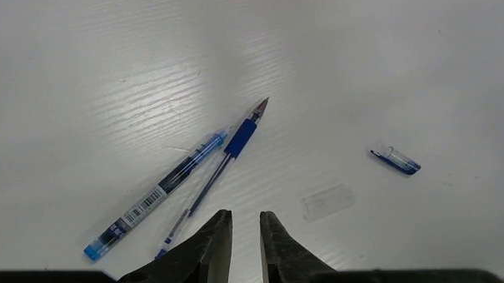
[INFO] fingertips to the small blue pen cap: 0.177m.
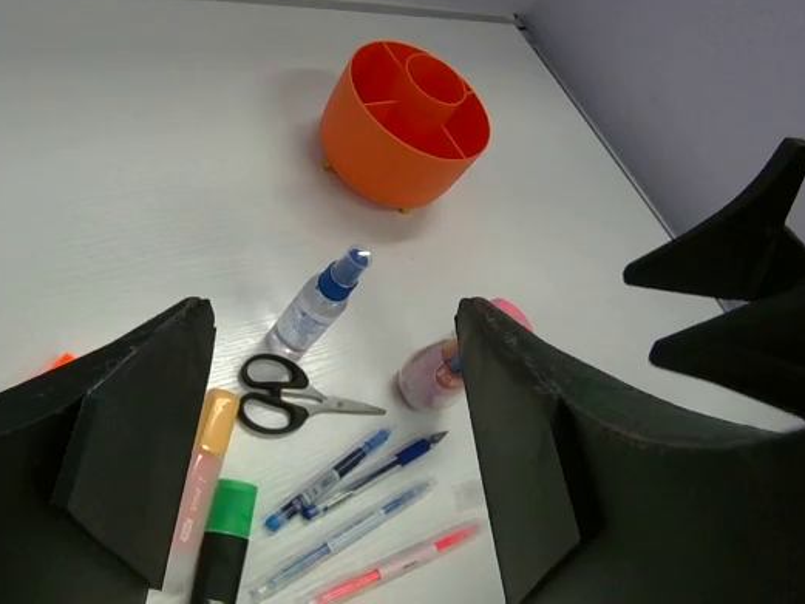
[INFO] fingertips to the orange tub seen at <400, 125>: 0.417m.
